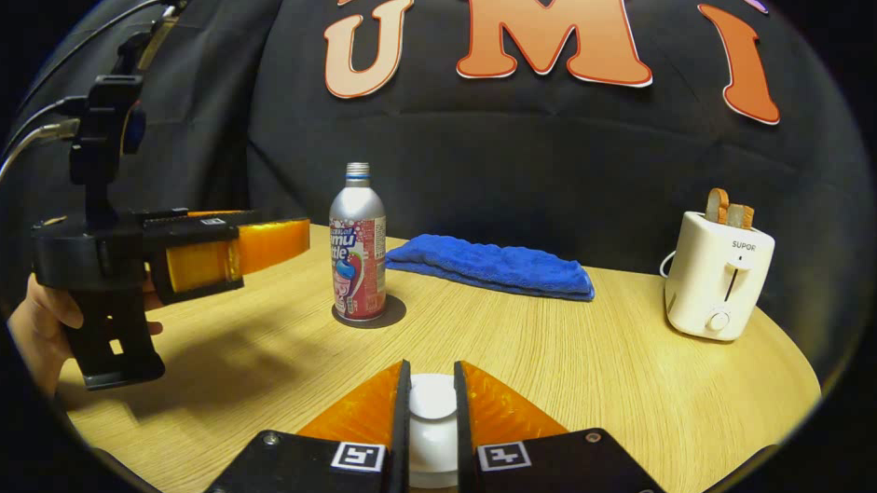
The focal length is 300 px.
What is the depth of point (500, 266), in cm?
47.5
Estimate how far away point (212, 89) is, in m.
0.659
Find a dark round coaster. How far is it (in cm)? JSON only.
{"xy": [394, 307], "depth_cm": 38.4}
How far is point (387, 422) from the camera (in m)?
0.091
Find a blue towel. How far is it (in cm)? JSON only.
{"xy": [511, 269], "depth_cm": 45.5}
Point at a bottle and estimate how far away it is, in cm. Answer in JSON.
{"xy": [357, 209], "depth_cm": 29.7}
